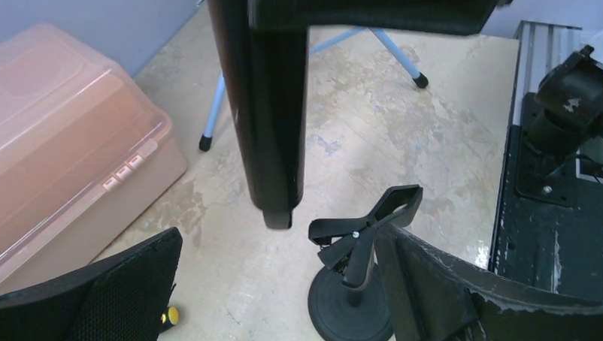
Give the depth of the spot at 15,107 relative to the camera. Report lengths in centimeters. Answer: 32.4 cm
Order the spot at 383,264 and the spot at 222,339 by distance to the camera: which is closest? Answer: the spot at 383,264
Depth-wise, the spot at 168,172 or the spot at 328,230: which comes first? Answer: the spot at 328,230
Now find how far the spot at 222,339 is from the spot at 228,206. Report lengths in centimeters. Answer: 17.9 cm
